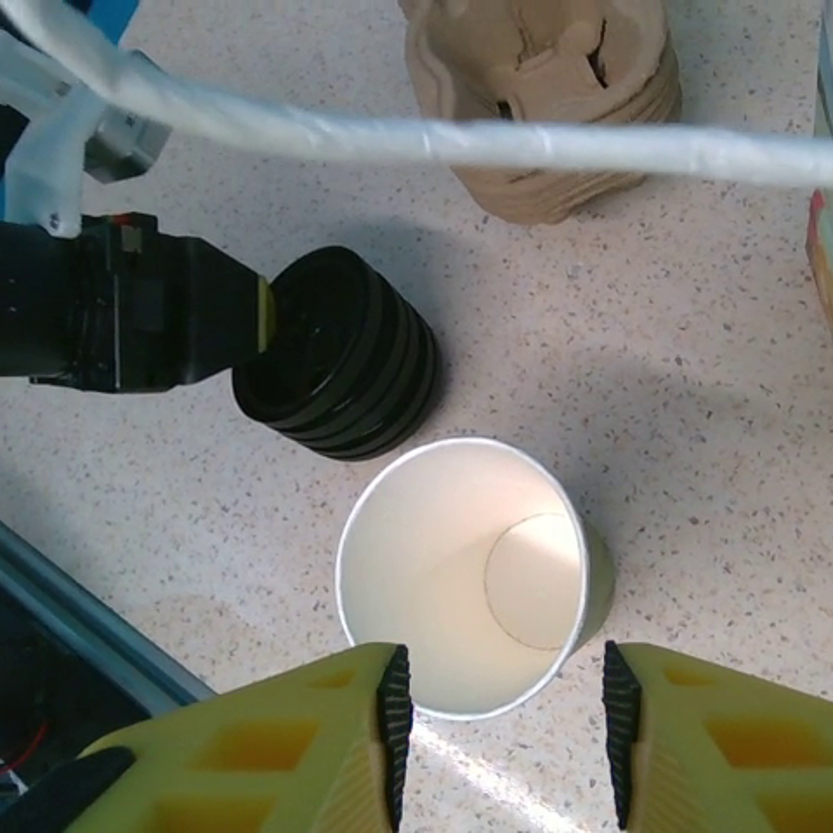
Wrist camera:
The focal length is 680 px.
How much do the fingers need to go left or right to get in line with the cup at (467, 578)? Answer in a sentence.
My estimate is 15 mm left.
The cup at (467, 578): how far in front of the fingers, along the direction the hand points? Tell me briefly.
Still 179 mm.
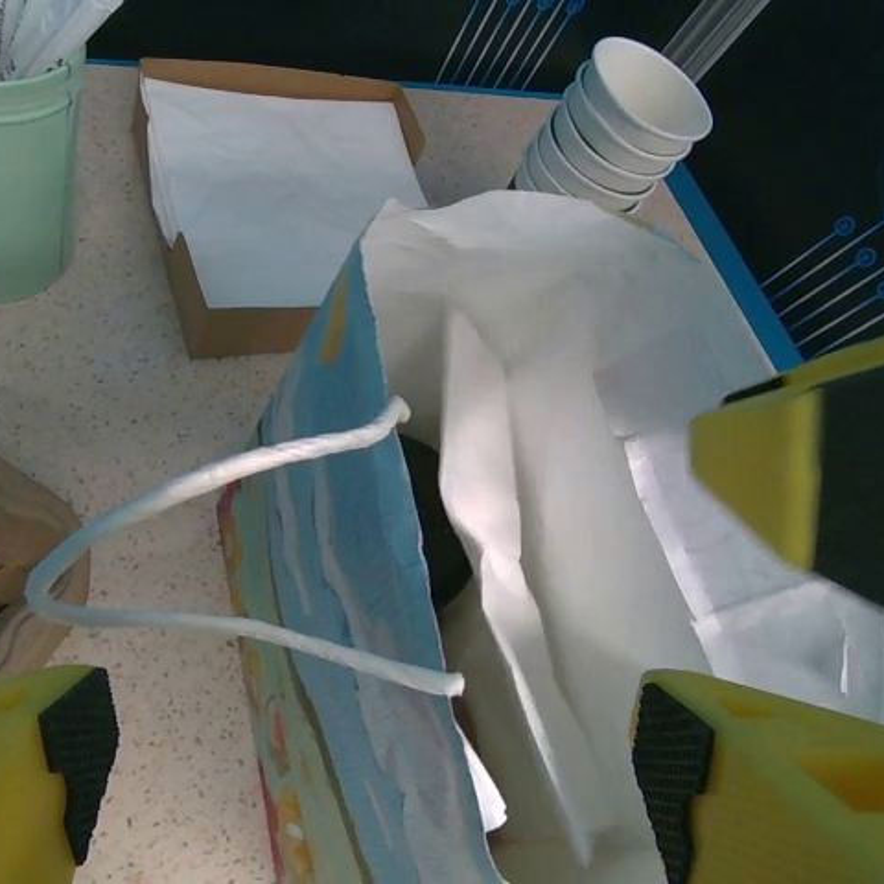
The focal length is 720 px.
How much do the fingers need to go left or right to get in line with the takeout coffee at (446, 555)? Answer in a sentence.
My estimate is 33 mm right.
The paper bag at (562, 369): how far in front of the fingers, along the direction the hand points? Tell me briefly.
Still 209 mm.
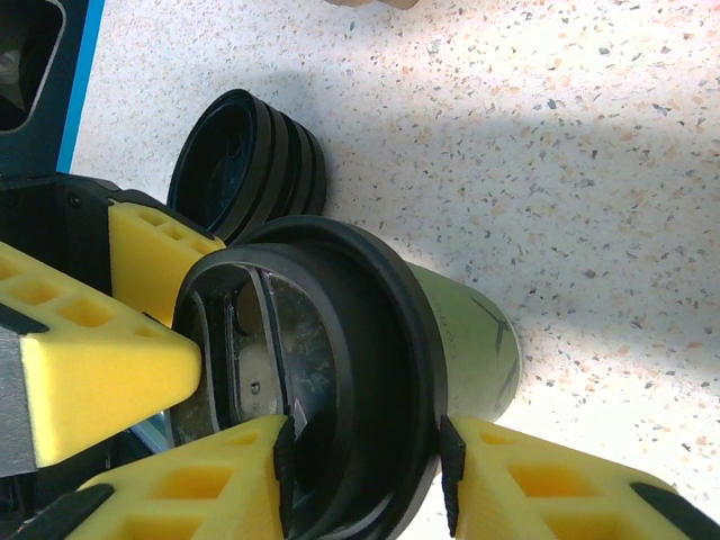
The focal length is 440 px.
How much do the fingers need to go left or right to get in line with the black lid at (336, 372)? Answer in a sentence.
My estimate is 6 mm left.
